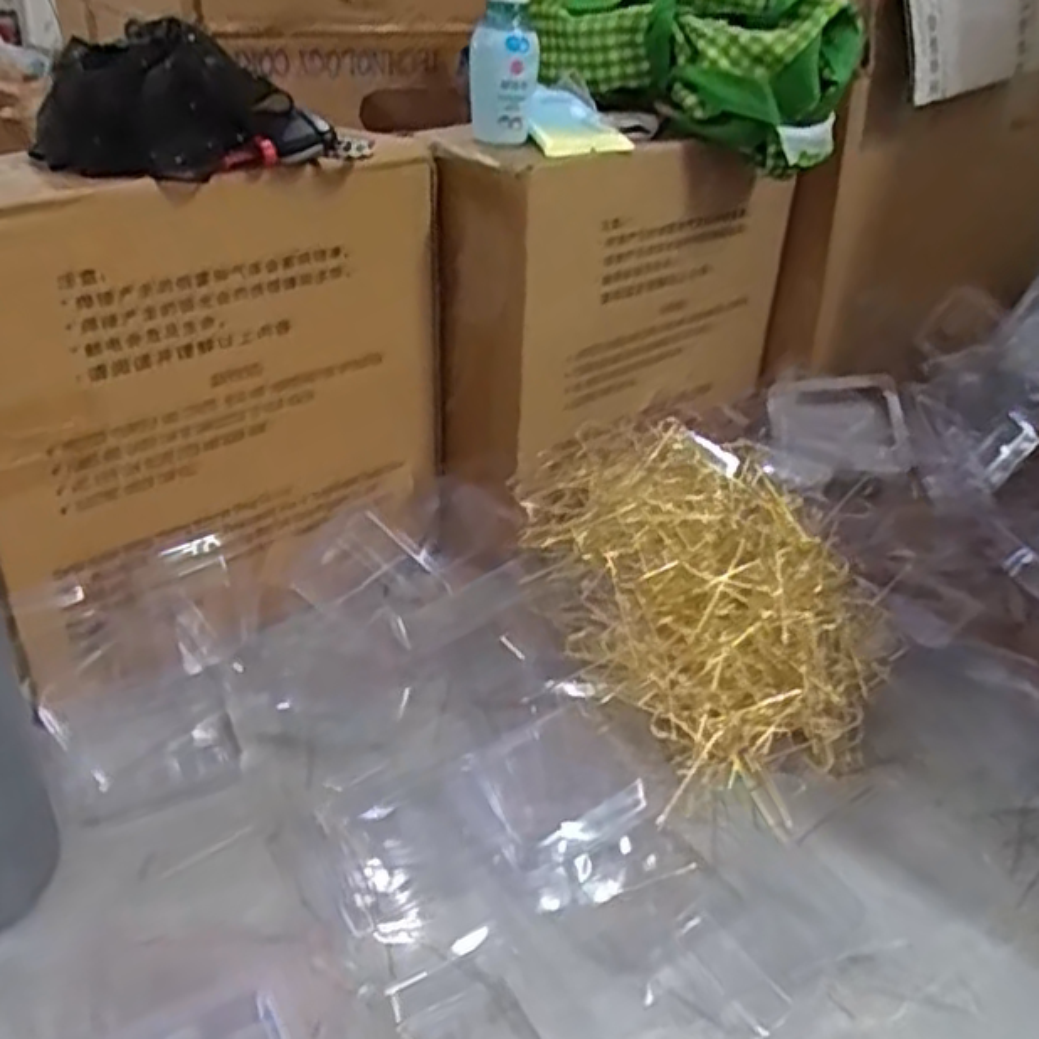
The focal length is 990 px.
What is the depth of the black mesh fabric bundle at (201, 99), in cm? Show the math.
Endpoints: (32, 140), (338, 140)
True span ≈ 15.0 cm
Span in the image = 338 - 32 = 306 px
Depth = focal length × true span / span in the image = 990 × 15.0 / 306 = 48.5 cm
